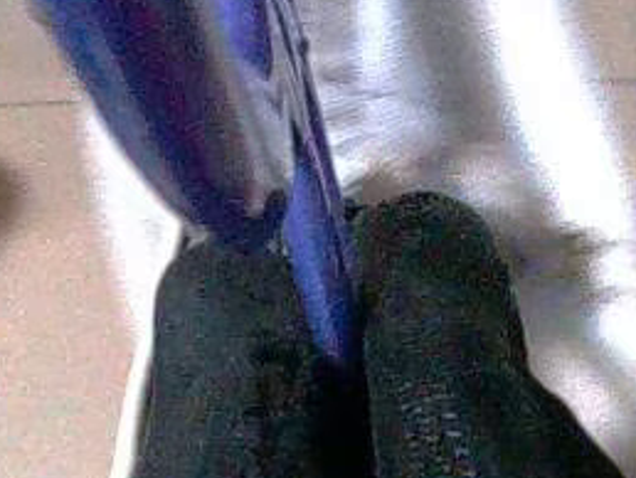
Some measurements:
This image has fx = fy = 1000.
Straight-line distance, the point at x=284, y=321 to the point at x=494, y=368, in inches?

Roughly 0.6 inches.

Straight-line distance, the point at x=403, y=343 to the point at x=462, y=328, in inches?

Roughly 0.2 inches.

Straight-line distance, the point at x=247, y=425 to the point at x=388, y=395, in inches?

Roughly 0.4 inches.

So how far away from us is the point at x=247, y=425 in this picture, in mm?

Roughly 67 millimetres.

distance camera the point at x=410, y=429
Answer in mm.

Roughly 66 millimetres.

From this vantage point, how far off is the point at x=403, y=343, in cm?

Roughly 7.2 centimetres.

